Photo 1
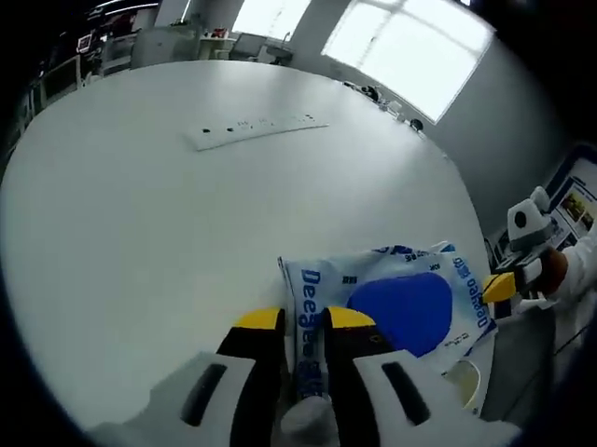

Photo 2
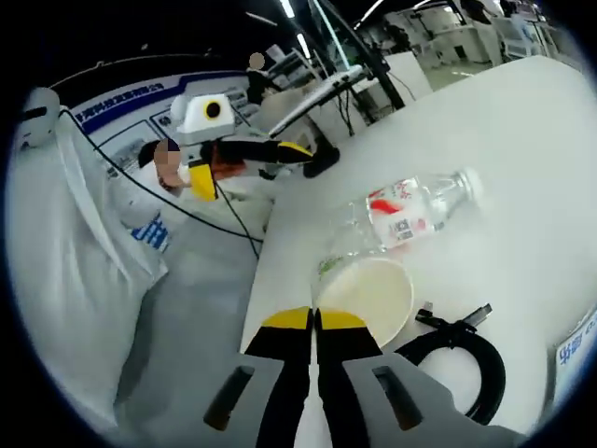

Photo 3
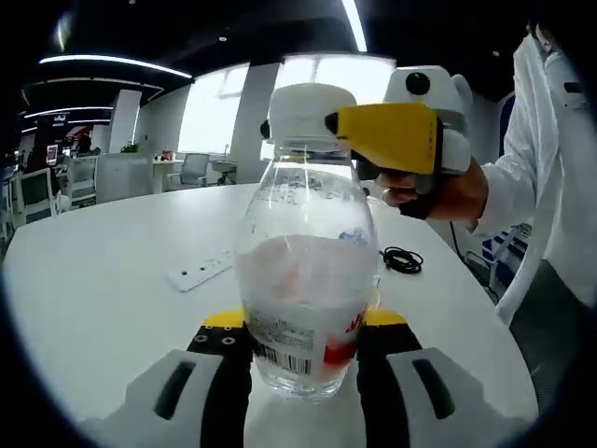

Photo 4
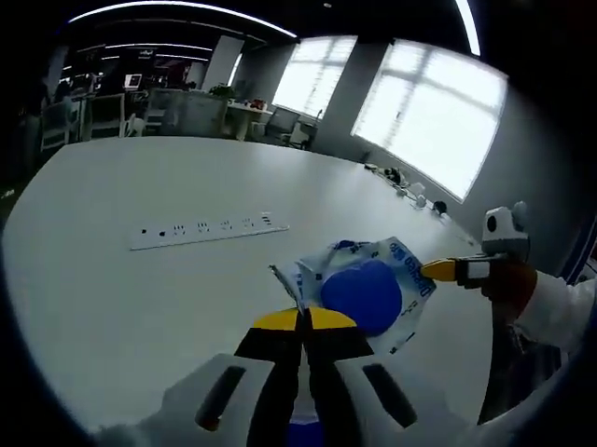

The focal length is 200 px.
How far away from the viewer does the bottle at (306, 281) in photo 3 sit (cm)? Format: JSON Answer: {"result_cm": 6.5}
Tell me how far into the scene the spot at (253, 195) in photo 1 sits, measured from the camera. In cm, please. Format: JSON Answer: {"result_cm": 18.7}
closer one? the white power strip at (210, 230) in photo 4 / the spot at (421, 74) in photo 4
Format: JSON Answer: {"result": "white power strip at (210, 230) in photo 4"}
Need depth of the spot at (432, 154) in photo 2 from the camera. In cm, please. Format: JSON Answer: {"result_cm": 24.3}
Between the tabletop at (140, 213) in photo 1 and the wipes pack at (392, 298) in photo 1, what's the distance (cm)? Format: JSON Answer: {"result_cm": 21.6}
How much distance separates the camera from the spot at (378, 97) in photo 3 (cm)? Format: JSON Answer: {"result_cm": 203.7}
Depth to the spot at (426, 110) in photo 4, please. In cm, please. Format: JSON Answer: {"result_cm": 173.2}
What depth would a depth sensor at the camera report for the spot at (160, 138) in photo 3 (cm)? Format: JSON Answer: {"result_cm": 369.3}
